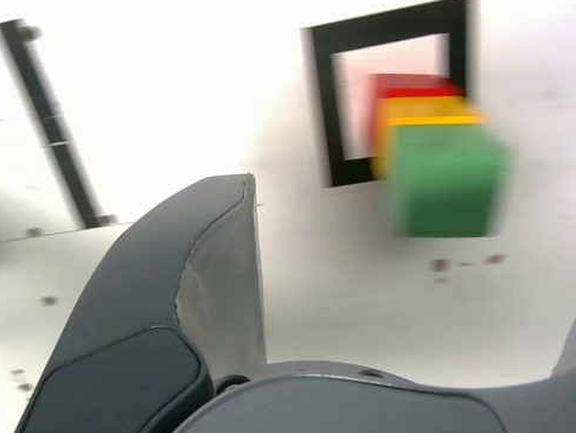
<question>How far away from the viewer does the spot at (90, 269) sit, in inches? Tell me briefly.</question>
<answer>The camera sees the spot at (90, 269) at a depth of 14.2 inches.</answer>
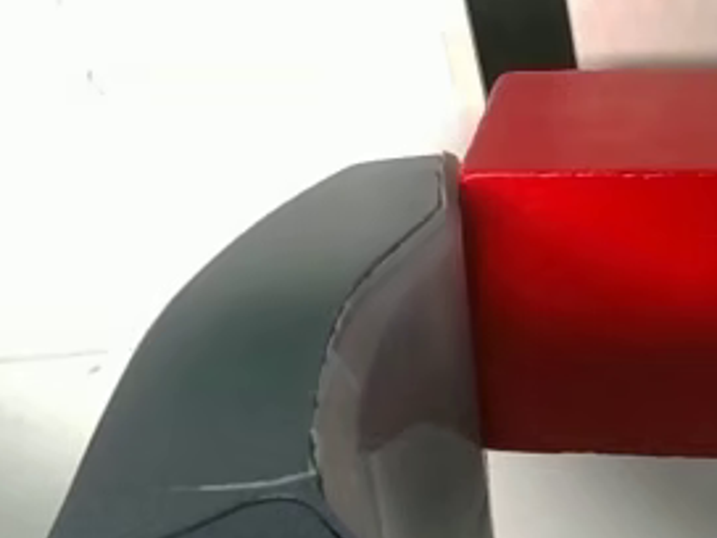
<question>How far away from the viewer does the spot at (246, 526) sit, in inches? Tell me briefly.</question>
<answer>The camera sees the spot at (246, 526) at a depth of 3.0 inches.</answer>
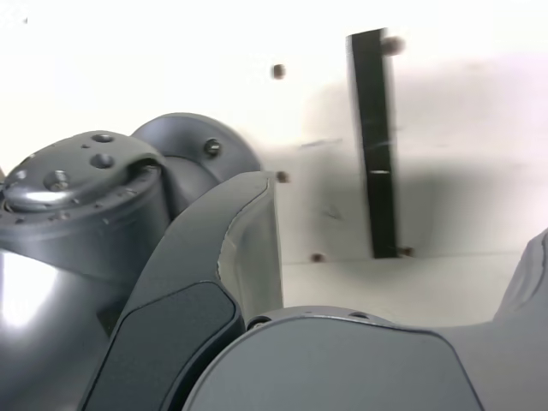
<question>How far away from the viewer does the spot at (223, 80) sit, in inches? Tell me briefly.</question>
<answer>The camera sees the spot at (223, 80) at a depth of 7.9 inches.</answer>
